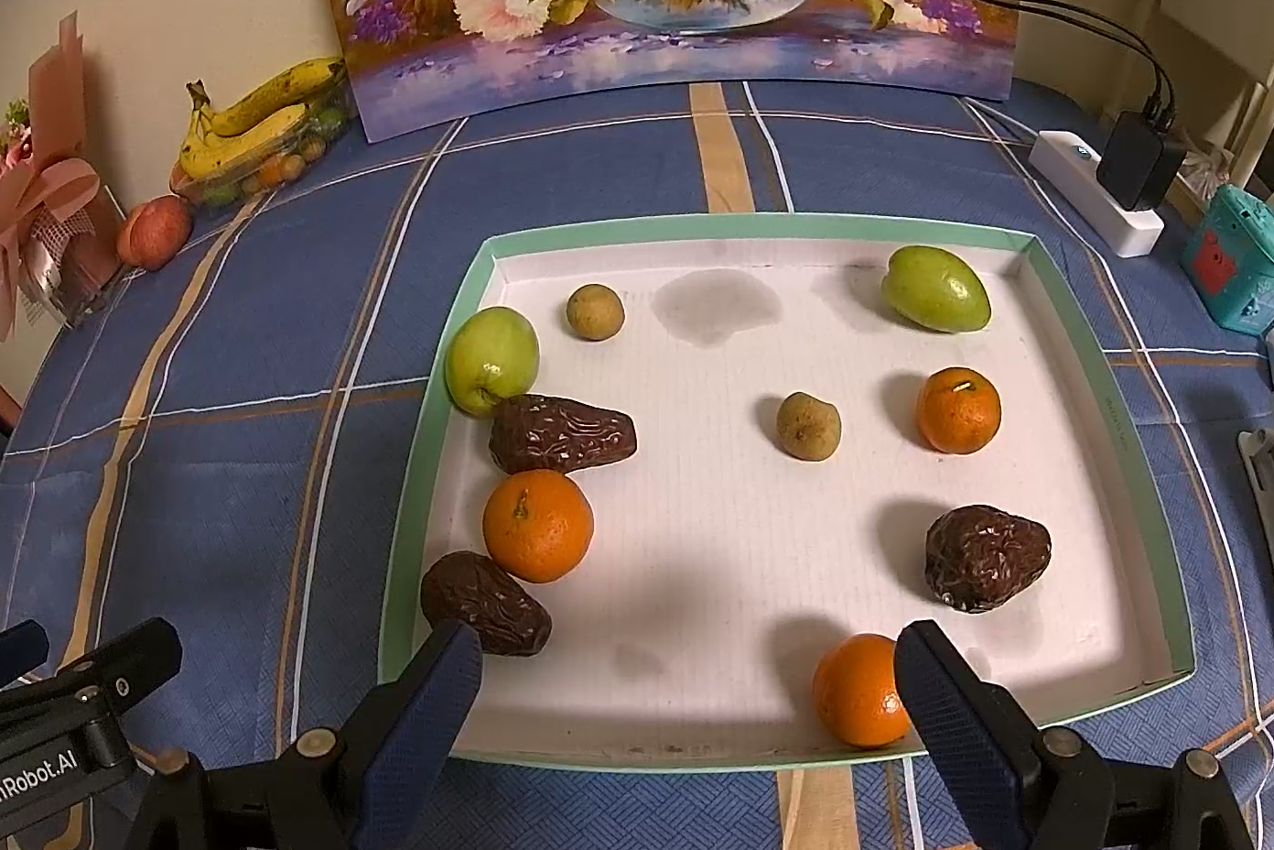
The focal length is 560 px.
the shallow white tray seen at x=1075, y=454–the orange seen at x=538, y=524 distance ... 22.7 centimeters
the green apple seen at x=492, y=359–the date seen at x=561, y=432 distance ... 4.2 centimeters
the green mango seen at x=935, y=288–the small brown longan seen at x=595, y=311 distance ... 14.8 centimeters
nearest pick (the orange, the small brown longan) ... the orange
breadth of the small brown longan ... 2.6 centimeters
